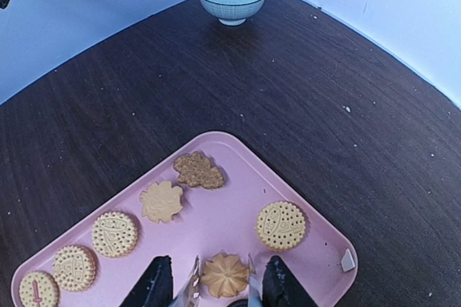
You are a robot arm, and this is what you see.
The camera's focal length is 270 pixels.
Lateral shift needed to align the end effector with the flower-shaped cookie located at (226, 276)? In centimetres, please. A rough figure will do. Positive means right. 1
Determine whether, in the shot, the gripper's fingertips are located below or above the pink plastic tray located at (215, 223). below
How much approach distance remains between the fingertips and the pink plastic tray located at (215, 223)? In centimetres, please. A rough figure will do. 13
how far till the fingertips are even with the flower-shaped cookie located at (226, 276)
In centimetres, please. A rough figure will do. 8
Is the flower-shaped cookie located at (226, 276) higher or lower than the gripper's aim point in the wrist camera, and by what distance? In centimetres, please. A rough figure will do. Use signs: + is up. -12
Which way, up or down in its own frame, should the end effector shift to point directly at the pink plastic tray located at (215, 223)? down
